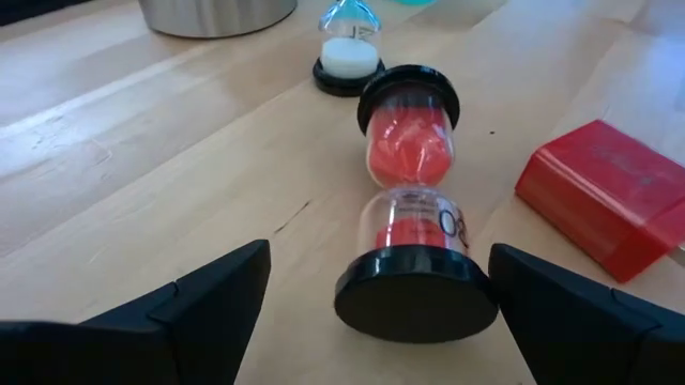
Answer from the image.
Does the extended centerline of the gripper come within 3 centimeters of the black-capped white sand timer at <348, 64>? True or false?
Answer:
False
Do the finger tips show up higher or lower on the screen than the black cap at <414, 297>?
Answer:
Higher
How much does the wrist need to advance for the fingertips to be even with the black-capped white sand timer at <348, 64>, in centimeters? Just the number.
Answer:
12
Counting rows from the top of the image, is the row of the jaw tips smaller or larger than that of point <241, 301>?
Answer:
Smaller
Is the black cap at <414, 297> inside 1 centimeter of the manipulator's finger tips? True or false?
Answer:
False
